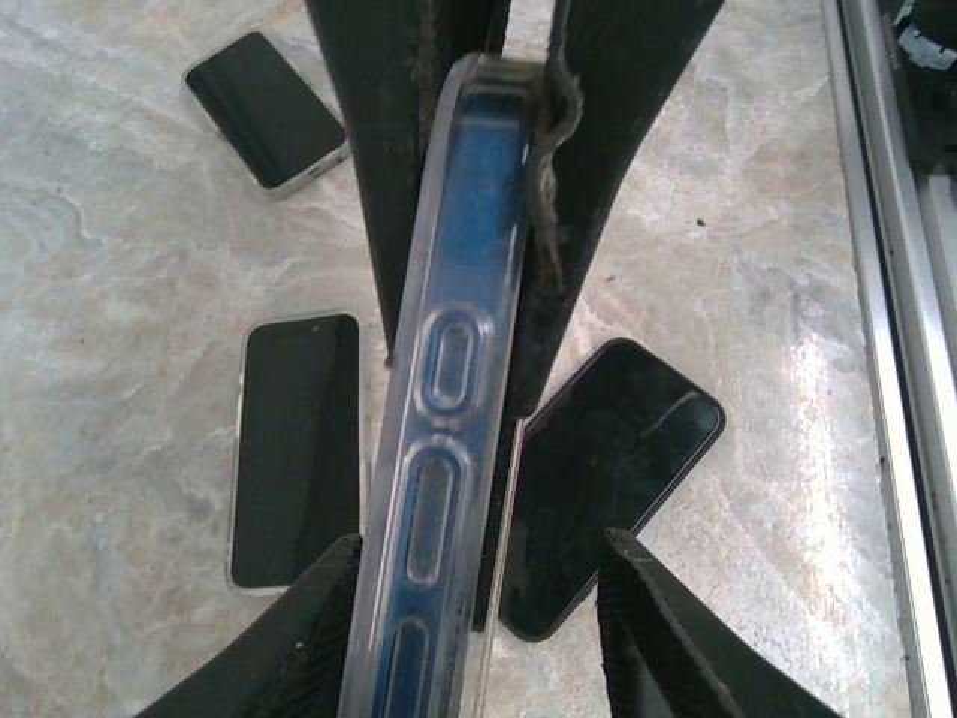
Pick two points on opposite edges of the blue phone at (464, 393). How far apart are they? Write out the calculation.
Real size ≈ 1.1 cm
Opposite edges: (390, 382), (504, 399)
Apparent size = √((504 − 390)² + (399 − 382)²) = 115 px
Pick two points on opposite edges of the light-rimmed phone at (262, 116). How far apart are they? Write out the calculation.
Real size ≈ 6.9 cm
Opposite edges: (229, 141), (307, 83)
Apparent size = √((307 − 229)² + (141 − 83)²) = 97 px
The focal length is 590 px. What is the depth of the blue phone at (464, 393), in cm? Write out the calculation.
Depth = focal length × real size / apparent size = 590 × 1.1 / 115 = 5.6 cm
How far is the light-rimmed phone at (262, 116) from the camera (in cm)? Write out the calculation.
Depth = focal length × real size / apparent size = 590 × 6.9 / 97 = 42.0 cm
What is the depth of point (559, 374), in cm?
31.9
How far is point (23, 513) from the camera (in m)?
0.33
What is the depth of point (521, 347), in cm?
7.0
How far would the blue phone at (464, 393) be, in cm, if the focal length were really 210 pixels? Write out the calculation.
Depth = focal length × real size / apparent size = 210 × 1.1 / 115 = 2.0 cm
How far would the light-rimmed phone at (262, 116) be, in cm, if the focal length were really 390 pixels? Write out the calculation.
Depth = focal length × real size / apparent size = 390 × 6.9 / 97 = 27.7 cm
